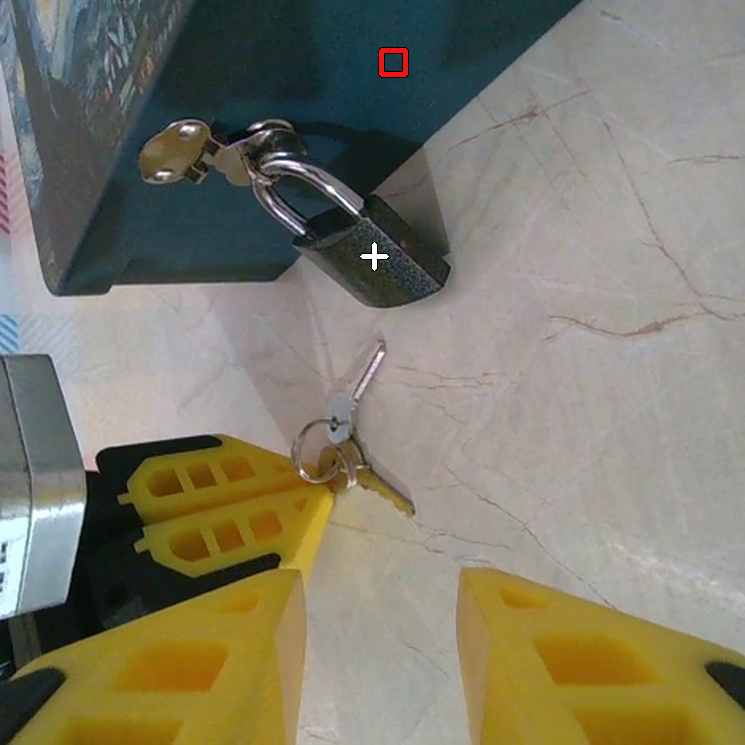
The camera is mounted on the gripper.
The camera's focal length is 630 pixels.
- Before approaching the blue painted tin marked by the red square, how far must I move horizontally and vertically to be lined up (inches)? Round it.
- 0 inches to the right and 3 inches up, then it's aligned.
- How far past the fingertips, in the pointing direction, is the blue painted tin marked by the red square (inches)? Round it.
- 3 inches in the pointing direction.
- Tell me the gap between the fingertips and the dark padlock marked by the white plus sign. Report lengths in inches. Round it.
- Close to 3 inches.
